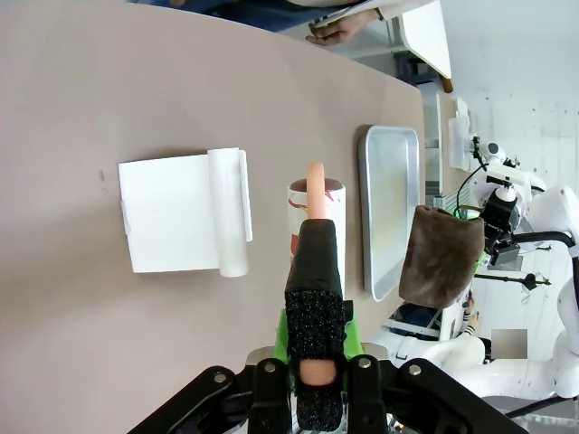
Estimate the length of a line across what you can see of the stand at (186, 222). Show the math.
True span ≈ 10.1 cm
Opposite edges: (181, 156), (191, 270)
Span in the image = sqrt((191 - 181)^2 + (270 - 156)^2) = 114 px
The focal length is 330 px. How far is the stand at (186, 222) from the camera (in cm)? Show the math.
Depth = focal length * true span / span in the image = 330 * 10.1 / 114 = 29.2 cm
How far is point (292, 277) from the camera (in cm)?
11.4
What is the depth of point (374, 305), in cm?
70.8
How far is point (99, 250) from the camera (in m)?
0.259
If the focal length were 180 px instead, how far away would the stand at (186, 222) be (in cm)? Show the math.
Depth = focal length * true span / span in the image = 180 * 10.1 / 114 = 15.9 cm
